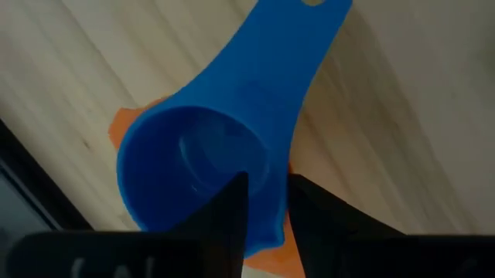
- How far away along the pointing direction is the blue measuring cup seen at (200, 154) from the gripper fingertips?
- Something like 3.1 cm.
- Estimate how far the blue measuring cup seen at (200, 154) sits to the left or right of the gripper tips.
- Probably 3.7 cm to the left.
